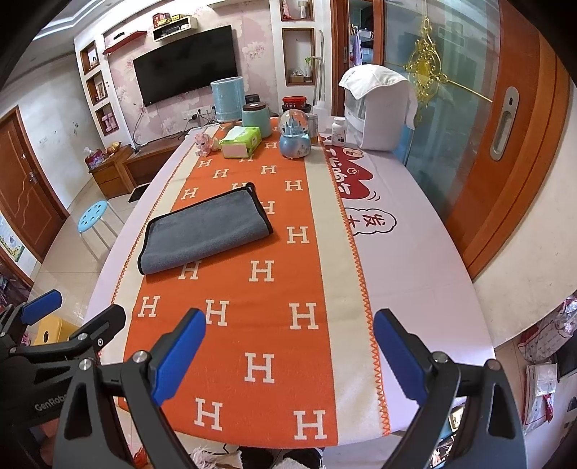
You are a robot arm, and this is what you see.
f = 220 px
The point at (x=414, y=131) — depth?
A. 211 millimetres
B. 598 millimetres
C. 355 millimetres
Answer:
B
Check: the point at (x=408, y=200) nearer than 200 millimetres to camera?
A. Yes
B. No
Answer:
B
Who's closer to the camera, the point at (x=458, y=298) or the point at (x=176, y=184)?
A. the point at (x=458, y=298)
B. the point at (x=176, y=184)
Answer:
A
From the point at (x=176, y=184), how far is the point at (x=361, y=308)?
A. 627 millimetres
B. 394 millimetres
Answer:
A
